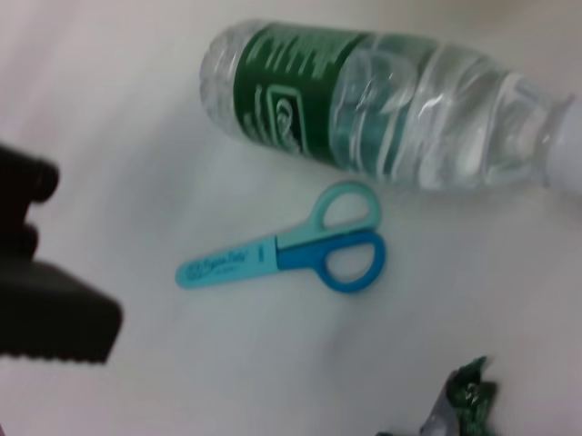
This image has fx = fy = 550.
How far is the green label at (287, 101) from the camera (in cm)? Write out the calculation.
True size ≈ 5.2 cm
Opposite edges: (276, 146), (308, 27)
Size in the image = √((308 − 276)² + (146 − 27)²) = 123 px
Distance = focal length × true size ÷ size in the image = 550 × 5.2 ÷ 123 = 23.3 cm
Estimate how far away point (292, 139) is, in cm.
23.4
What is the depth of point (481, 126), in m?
0.19
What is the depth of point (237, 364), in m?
0.27
